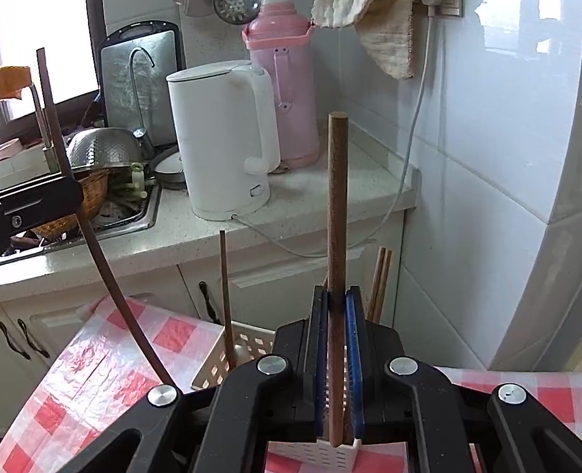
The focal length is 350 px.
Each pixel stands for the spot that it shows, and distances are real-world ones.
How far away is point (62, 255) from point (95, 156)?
230 mm

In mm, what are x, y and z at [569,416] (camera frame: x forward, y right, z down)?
(300, 352, 249)

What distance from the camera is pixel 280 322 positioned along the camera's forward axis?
2.485 ft

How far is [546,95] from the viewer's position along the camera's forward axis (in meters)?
0.276

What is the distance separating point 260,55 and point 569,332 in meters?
0.809

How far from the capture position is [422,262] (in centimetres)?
66.2

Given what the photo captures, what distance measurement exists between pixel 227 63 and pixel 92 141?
379 millimetres

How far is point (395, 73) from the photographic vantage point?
505mm

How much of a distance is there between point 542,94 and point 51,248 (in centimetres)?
83.1

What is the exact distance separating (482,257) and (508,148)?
0.179 metres

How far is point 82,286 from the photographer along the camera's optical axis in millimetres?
570

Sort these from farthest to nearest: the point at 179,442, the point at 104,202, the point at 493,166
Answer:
the point at 104,202 > the point at 493,166 > the point at 179,442

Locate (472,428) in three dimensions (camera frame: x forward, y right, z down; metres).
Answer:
(0.063, 0.040, 0.045)

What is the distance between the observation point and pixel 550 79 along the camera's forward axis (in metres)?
0.264

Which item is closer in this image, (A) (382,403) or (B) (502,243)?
(A) (382,403)

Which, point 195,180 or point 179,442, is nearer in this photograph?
point 179,442

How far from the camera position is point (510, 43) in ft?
0.982

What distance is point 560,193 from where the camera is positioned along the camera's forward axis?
0.304m

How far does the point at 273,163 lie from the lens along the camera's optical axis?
1.745 ft

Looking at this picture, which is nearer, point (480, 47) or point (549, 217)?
point (549, 217)

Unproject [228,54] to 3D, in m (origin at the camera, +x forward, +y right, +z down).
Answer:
(0.798, -0.172, -0.461)

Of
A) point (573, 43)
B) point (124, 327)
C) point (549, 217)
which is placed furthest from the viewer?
point (124, 327)

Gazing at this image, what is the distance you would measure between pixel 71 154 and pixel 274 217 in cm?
50.3
